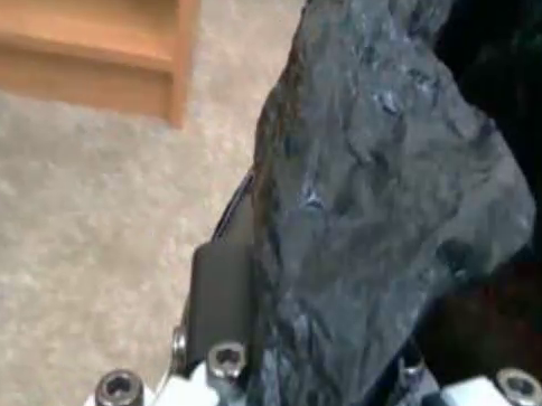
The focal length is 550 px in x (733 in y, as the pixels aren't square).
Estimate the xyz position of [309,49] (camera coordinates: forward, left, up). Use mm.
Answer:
(124, -8, 26)

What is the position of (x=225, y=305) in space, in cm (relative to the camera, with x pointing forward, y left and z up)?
(11.4, 1.0, -1.6)

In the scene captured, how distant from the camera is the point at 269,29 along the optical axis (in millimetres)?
820

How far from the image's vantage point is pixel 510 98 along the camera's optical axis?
188 millimetres

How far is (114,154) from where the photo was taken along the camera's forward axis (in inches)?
23.42

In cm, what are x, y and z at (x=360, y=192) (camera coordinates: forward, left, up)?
(10.7, -1.7, 0.1)

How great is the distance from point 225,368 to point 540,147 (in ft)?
0.484

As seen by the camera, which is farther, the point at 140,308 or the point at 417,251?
the point at 140,308

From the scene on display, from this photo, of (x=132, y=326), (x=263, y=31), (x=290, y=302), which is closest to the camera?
(x=290, y=302)

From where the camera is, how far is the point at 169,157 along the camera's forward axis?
0.610 meters

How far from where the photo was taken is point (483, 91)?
18.2 centimetres

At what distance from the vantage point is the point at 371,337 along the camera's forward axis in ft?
0.307

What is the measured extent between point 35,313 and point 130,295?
3.26 inches

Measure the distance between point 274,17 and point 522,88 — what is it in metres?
0.690

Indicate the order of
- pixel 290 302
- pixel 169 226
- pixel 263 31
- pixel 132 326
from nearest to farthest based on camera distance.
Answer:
pixel 290 302, pixel 132 326, pixel 169 226, pixel 263 31

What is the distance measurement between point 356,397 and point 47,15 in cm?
61.0

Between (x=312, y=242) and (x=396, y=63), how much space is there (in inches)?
1.49

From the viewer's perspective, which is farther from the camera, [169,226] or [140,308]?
[169,226]

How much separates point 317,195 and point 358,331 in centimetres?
2.3

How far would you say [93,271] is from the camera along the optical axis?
49.7 centimetres

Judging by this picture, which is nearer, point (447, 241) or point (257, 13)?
point (447, 241)

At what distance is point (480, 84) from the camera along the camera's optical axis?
18.1 centimetres

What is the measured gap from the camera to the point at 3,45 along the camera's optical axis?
0.585 metres
